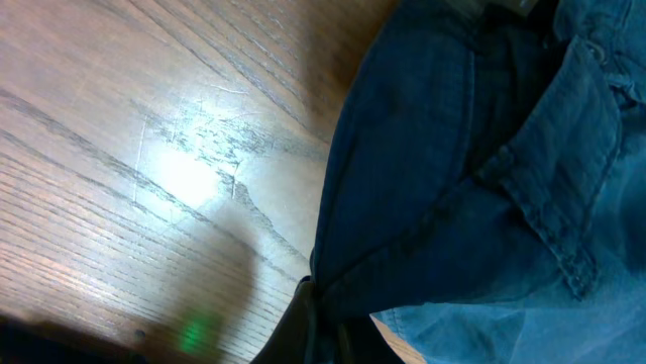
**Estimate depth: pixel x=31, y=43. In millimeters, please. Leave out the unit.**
151

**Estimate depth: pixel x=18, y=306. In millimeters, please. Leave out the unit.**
200

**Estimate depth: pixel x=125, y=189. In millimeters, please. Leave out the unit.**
181

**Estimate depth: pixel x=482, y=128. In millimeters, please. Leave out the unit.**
162

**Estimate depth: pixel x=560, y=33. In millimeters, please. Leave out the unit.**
165

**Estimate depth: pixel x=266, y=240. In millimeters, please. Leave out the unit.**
201

